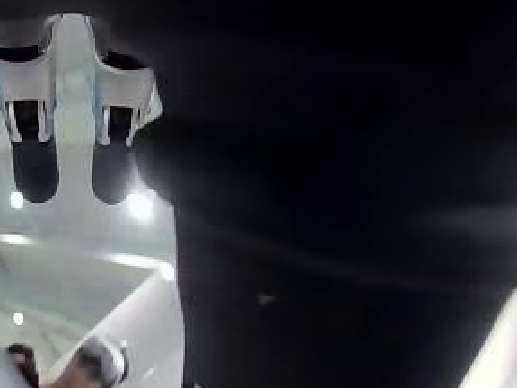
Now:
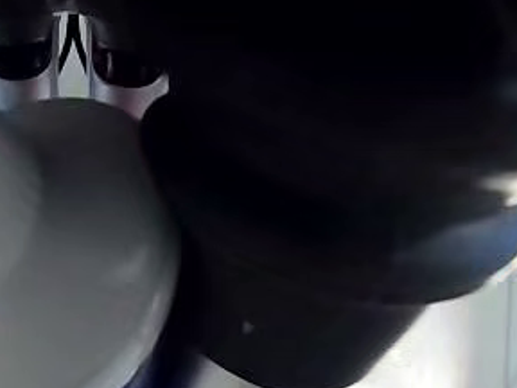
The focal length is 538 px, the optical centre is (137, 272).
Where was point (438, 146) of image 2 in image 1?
on the gripper
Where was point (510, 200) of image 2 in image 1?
on the gripper
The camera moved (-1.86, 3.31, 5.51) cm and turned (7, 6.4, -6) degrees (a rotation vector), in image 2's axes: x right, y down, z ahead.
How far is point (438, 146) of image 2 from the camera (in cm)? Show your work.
Match in image 1: it moves with the camera, so can't triangulate
Depth: about 4.4 cm
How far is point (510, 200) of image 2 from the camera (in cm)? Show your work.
Match in image 1: it moves with the camera, so can't triangulate
Depth: about 4.9 cm
